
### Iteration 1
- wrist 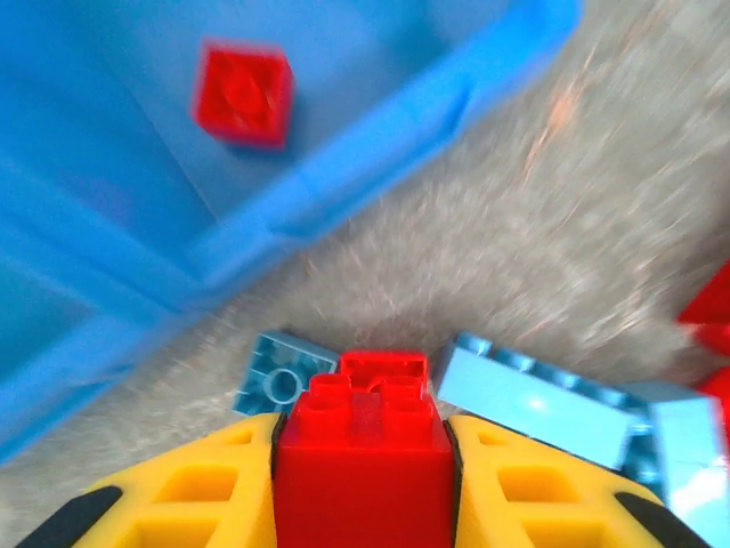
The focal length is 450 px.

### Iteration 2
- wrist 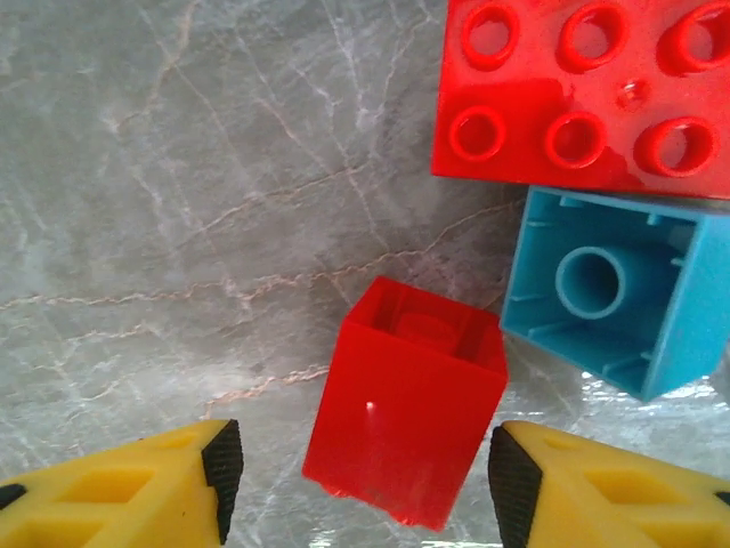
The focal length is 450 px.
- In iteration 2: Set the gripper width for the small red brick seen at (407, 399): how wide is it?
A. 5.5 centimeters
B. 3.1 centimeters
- B. 3.1 centimeters
